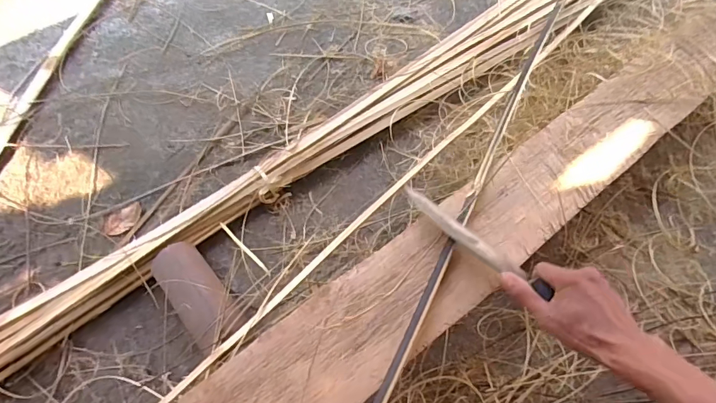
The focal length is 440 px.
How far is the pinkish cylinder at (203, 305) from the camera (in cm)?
59.4
